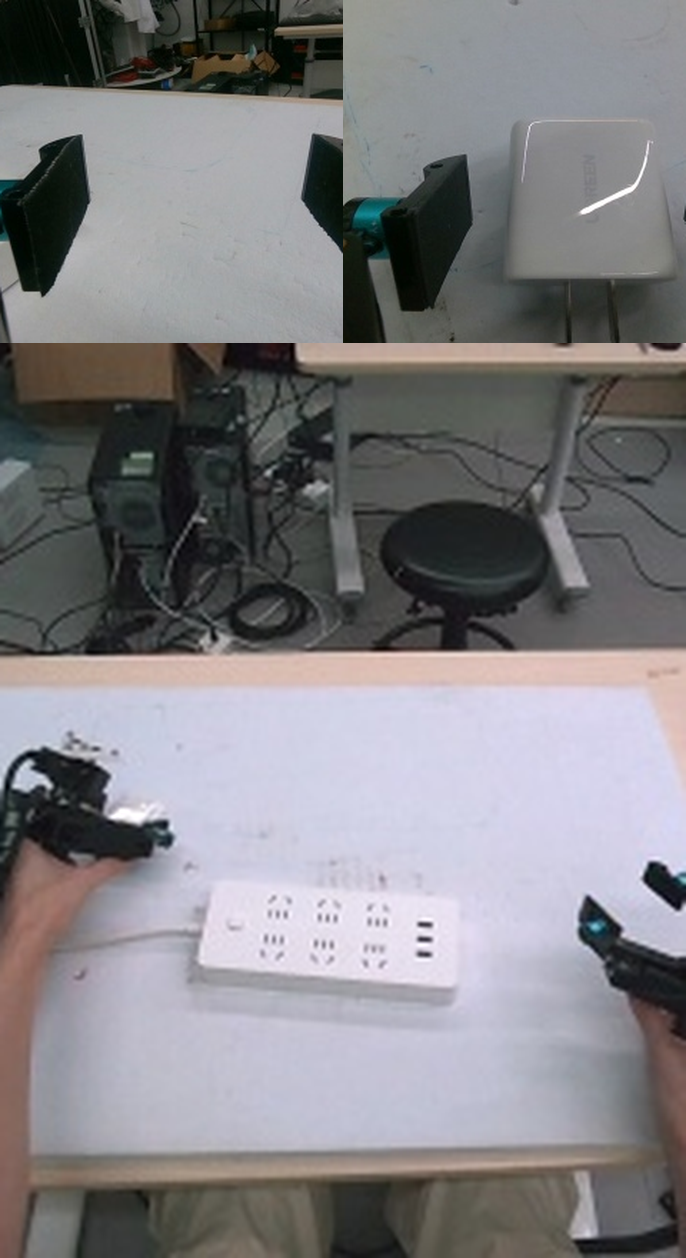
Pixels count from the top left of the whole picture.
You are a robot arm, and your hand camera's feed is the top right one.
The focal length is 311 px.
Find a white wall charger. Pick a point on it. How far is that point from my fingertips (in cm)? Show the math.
Where the fingertips would meet: pixel (578, 192), depth ≈ 11.4 cm
White wall charger: pixel (591, 201), depth ≈ 8.7 cm
Ahead = object depth − fingertip depth = 8.7 − 11.4 = -2.7 cm
Right of the fingertips ≈ 0.1 cm
Down from the fingertips ≈ 0.1 cm
Total distance = √(ahead² + right² + down²) = √((-2.7)² + 0.1² + 0.1²) = 2.7 cm
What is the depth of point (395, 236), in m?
0.063
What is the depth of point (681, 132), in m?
0.130
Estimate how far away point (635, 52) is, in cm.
14.8
